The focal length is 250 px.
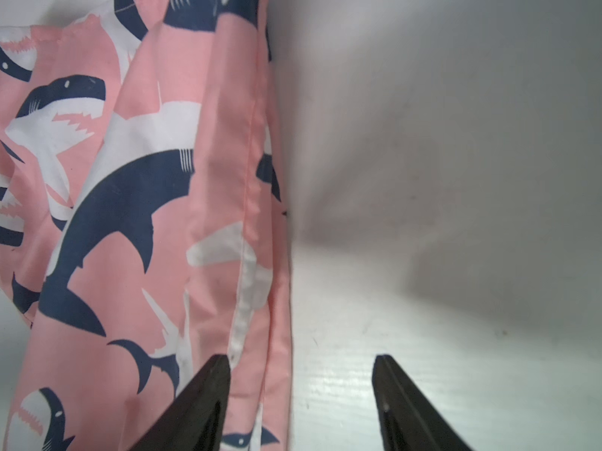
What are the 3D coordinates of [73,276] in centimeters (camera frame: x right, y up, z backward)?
(-14.6, -3.0, -16.0)

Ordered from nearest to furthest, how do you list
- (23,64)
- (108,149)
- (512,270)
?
(512,270) < (108,149) < (23,64)

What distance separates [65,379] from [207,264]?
157 mm

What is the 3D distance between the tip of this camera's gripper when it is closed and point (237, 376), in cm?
5.2

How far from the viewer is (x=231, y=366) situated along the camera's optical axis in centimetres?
11.3

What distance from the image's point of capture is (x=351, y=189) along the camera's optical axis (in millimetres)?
126

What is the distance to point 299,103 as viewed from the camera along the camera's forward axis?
0.133 metres

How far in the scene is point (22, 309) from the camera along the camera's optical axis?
0.807ft

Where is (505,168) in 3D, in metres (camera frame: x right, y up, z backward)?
(0.081, 0.021, -0.101)

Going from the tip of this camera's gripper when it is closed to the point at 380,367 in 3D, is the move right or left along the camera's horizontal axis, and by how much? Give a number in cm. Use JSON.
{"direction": "right", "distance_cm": 2.9}

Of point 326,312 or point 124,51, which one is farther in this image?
point 124,51

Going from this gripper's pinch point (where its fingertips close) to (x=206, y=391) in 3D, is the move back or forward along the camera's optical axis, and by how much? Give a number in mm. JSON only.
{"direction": "back", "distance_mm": 22}

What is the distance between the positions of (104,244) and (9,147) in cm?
15.2

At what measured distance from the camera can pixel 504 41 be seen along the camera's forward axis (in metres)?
0.099

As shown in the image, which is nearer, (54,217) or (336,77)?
(336,77)

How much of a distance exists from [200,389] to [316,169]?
10.0 cm

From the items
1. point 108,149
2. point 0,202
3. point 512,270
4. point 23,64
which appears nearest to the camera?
point 512,270

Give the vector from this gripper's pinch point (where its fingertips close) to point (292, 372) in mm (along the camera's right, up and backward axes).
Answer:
(-4, -29, -52)

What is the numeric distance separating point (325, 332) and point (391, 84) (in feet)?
0.391

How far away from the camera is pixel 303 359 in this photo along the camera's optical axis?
14.4 centimetres

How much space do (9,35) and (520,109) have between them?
1.063 ft

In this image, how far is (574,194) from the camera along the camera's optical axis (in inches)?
3.69

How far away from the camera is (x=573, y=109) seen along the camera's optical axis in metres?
0.092

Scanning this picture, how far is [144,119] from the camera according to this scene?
0.465ft

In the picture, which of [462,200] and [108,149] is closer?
[462,200]

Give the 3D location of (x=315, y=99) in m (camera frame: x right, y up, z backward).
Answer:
(0.008, 0.061, -0.130)

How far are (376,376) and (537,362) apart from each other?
0.066m
